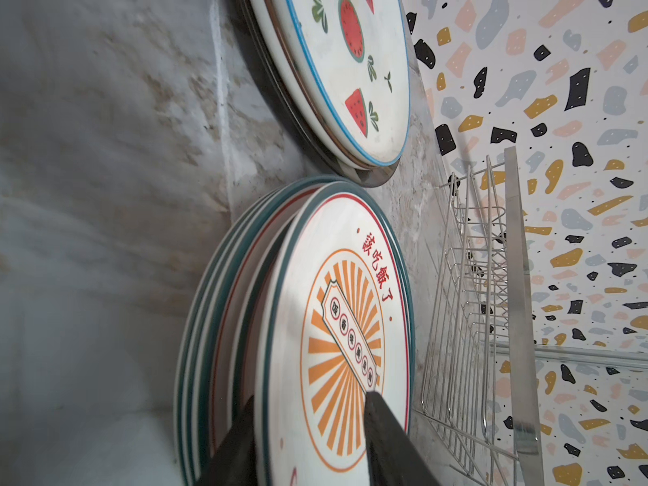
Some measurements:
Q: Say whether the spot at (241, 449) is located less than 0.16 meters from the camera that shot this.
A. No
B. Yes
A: B. Yes
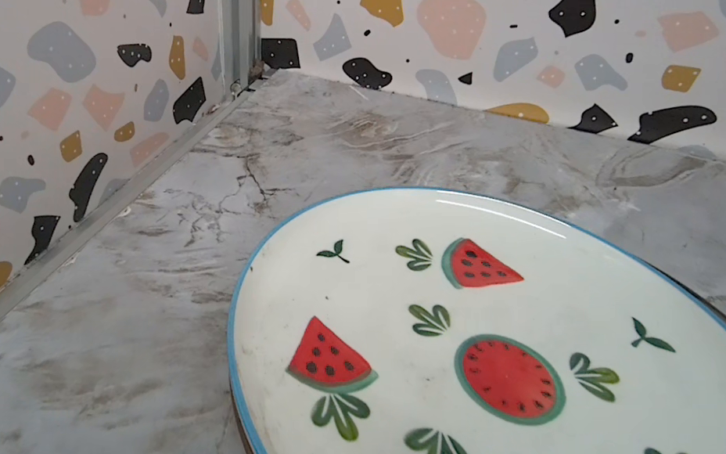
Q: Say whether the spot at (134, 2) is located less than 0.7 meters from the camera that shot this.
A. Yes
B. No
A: A. Yes
